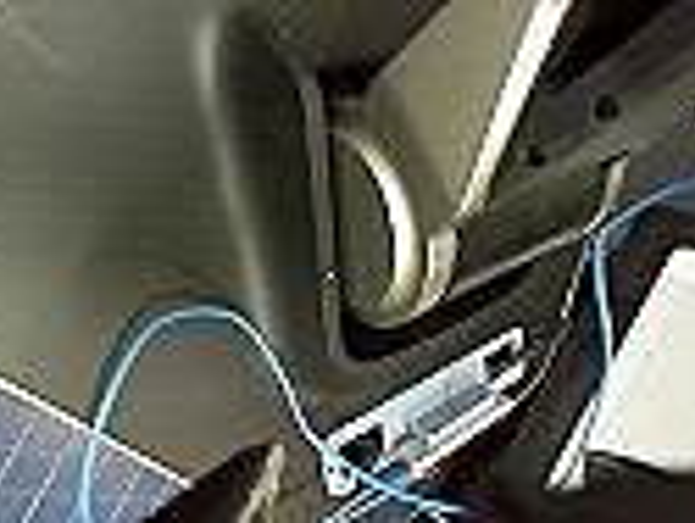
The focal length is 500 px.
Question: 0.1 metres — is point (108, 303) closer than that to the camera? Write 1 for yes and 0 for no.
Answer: 0

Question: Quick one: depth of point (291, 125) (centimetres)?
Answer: 24.1

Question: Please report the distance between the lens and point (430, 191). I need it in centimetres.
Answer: 21.9

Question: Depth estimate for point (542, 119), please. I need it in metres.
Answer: 0.187

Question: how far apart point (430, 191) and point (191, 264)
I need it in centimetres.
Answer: 12.9

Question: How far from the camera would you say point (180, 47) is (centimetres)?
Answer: 23.7

